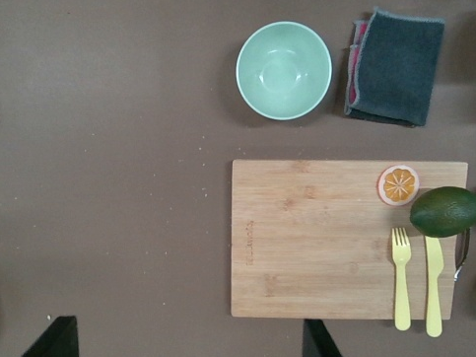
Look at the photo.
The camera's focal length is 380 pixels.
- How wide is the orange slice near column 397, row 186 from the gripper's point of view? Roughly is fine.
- It's about 6 cm across.
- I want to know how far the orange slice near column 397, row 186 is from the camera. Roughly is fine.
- Around 53 cm.
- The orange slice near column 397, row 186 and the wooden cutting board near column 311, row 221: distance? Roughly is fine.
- That's roughly 13 cm.
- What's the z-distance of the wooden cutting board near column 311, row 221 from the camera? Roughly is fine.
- Somewhere near 55 cm.
